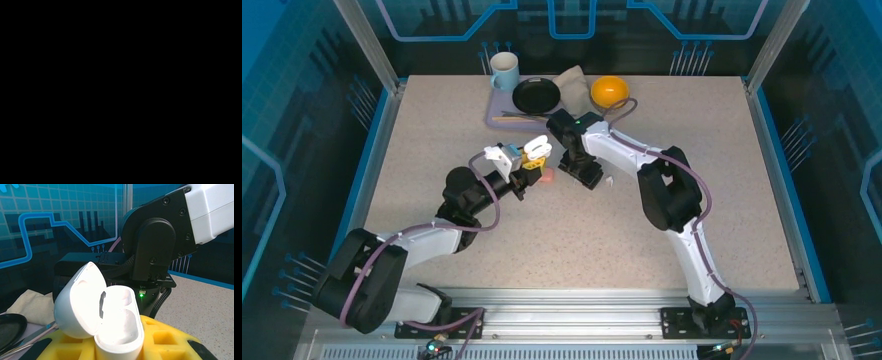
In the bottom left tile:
**Question:** Tell me the distance between the camera and the white charging case at pixel column 119, row 329.
**Answer:** 6.3 centimetres

**Question:** What distance is there between the surface at column 162, row 216 and the white charging case at pixel column 119, row 329?
**Answer:** 10.0 centimetres

**Question:** Depth of the surface at column 11, row 323 from the viewer?
**Answer:** 38.5 centimetres

**Question:** How far would I have to move to get from the surface at column 170, row 297 to the surface at column 209, row 291 in a straight line?
**Answer:** 17.2 centimetres

